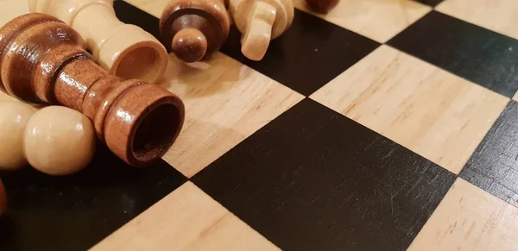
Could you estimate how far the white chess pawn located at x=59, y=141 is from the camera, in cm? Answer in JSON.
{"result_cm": 14.6}
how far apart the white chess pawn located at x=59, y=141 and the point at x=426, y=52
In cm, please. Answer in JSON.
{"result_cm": 10.2}
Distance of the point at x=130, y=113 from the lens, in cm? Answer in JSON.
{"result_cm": 14.4}
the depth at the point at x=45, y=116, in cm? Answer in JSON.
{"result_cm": 14.7}
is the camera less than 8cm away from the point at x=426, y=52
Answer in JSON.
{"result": false}
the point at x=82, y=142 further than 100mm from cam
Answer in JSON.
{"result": true}
